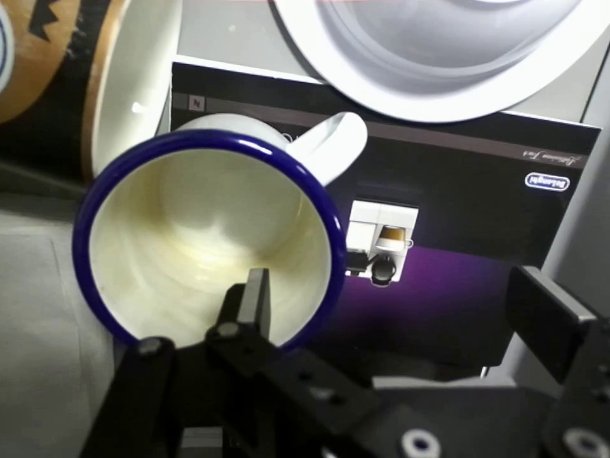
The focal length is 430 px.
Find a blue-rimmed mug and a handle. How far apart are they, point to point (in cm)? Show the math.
Blue-rimmed mug: at (208, 207), depth: about 22.3 cm
Handle: at (327, 148), depth: about 15.3 cm
Gap across the image: about 5.9 cm
Depth gap = 22.3 - 15.3 = 7.0 cm
Distance = sqrt(gap across the image^2 + depth gap^2) = sqrt(5.9^2 + 7.0^2) = 9.2 cm
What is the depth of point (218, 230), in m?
0.228
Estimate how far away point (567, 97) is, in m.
0.216
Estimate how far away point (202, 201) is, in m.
0.222
